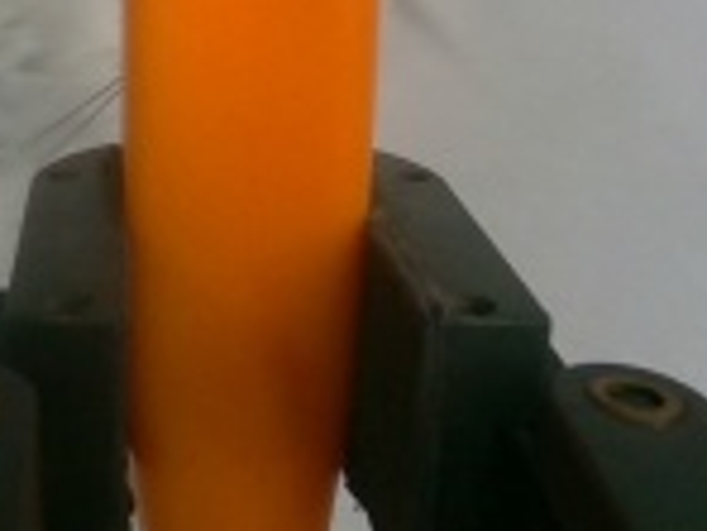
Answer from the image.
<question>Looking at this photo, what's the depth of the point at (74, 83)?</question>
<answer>Around 21.6 centimeters.</answer>
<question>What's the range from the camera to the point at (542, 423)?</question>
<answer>Around 7.8 centimeters.</answer>
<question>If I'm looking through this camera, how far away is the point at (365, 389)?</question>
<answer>Around 9.4 centimeters.</answer>
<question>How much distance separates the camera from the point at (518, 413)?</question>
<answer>Around 8.1 centimeters.</answer>
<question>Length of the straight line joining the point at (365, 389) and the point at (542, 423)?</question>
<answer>Around 2.0 centimeters.</answer>
